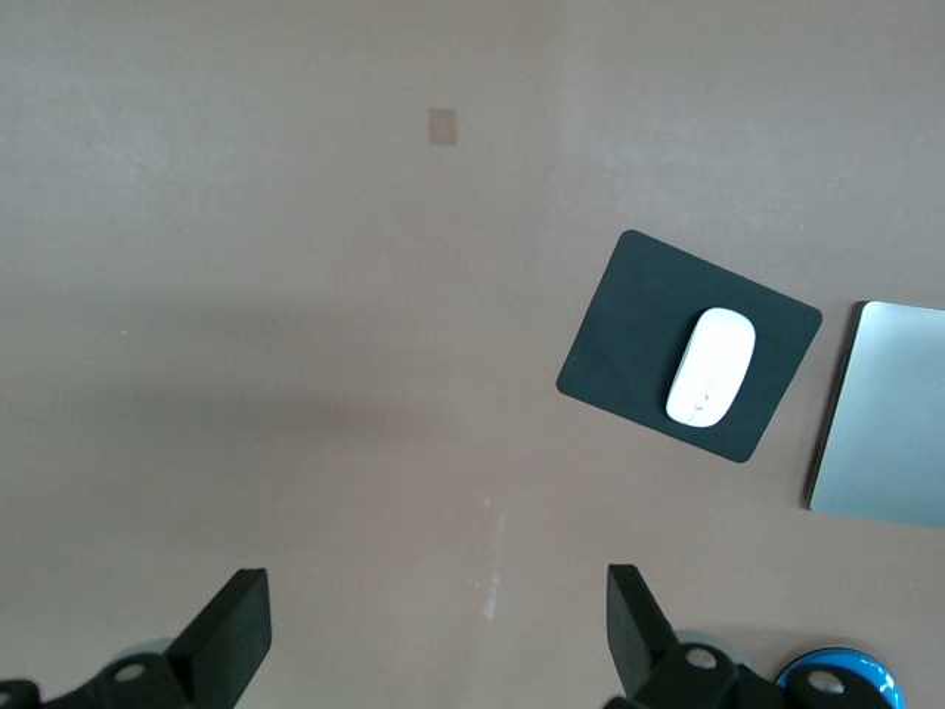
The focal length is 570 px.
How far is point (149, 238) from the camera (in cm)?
51.1
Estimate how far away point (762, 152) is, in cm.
49.6
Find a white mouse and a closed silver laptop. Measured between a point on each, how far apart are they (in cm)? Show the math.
White mouse: pixel (710, 365), depth ≈ 51.3 cm
Closed silver laptop: pixel (888, 443), depth ≈ 54.4 cm
Gap across the image ≈ 19.9 cm
Depth gap = 54.4 − 51.3 = 3.1 cm
Distance = √(gap across the image² + depth gap²) = √(19.9² + 3.1²) = 20.1 cm
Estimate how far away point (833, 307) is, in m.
0.525
